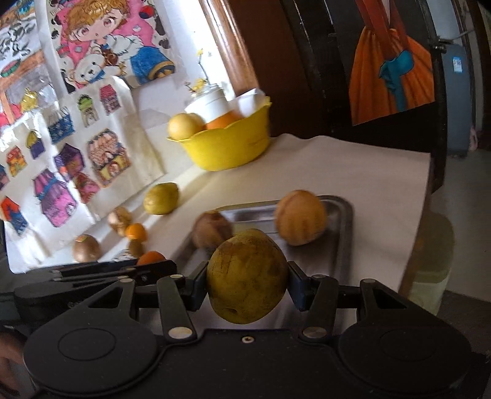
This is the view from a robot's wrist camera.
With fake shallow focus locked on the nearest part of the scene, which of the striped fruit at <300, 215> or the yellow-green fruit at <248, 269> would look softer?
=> the striped fruit
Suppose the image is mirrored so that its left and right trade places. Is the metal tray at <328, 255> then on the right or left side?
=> left
